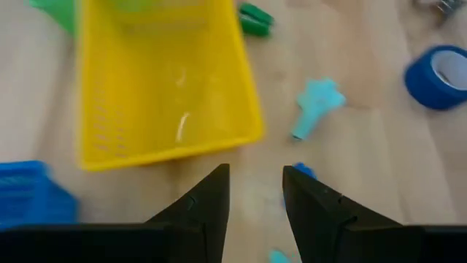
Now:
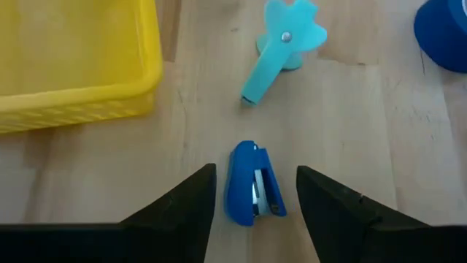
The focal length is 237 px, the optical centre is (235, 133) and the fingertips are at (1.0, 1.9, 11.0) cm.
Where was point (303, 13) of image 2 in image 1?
[329, 88]
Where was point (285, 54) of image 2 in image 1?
[320, 111]
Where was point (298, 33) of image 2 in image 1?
[326, 99]
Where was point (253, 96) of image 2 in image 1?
[301, 135]
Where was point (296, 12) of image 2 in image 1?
[325, 88]
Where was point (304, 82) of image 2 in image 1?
[332, 123]
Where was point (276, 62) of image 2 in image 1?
[314, 115]
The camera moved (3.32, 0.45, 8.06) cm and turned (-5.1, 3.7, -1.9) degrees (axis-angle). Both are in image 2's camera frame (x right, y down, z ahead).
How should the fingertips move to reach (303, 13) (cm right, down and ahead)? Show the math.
Same point in image 1: (329, 88)
Lens distortion: small
Corrected for the turn = (329, 88) rotated by (5.1, -3.7, 1.9) degrees = (315, 70)
Shift in y = 70 - 13 = 57 px
Pixels from centre = 70 - 133 = -63 px
Depth = (focal length * move down - pixels from centre * move ahead) / shift = (237 * 0.45 - (-63) * 8.06) / 57 = (106.65 - (-507.78)) / 57 = 614.43 / 57 = 10.8 cm
Right of the camera = (x - centre x) * depth / focal length = (303 - 235) * 10.8 / 237 = 3.1 cm
Down from the camera = (y - centre y) * depth / focal length = (13 - 133) * 10.8 / 237 = -5.5 cm
Offset = (right, down, depth) - fingertips = (3.1, -5.5, 10.8) - (1.0, 1.9, 11.0) = (2.1, -7.4, -0.2) cm
Would closing now pinch that exact spot? no
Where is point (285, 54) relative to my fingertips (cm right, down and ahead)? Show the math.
Same point in image 1: (320, 111)
Lens distortion: small
Corrected for the turn = (320, 111) rotated by (5.1, -3.7, 1.9) degrees = (305, 93)
Shift in y = 93 - 54 = 39 px
Pixels from centre = 93 - 133 = -40 px
Depth = (focal length * move down - pixels from centre * move ahead) / shift = (237 * 0.45 - (-40) * 8.06) / 39 = (106.65 - (-322.4)) / 39 = 429.05 / 39 = 11.0 cm
Right of the camera = (x - centre x) * depth / focal length = (285 - 235) * 11.0 / 237 = 2.3 cm
Down from the camera = (y - centre y) * depth / focal length = (54 - 133) * 11.0 / 237 = -3.7 cm
Offset = (right, down, depth) - fingertips = (2.3, -3.7, 11.0) - (1.0, 1.9, 11.0) = (1.3, -5.6, 0.0) cm
Would closing now pinch that exact spot? no
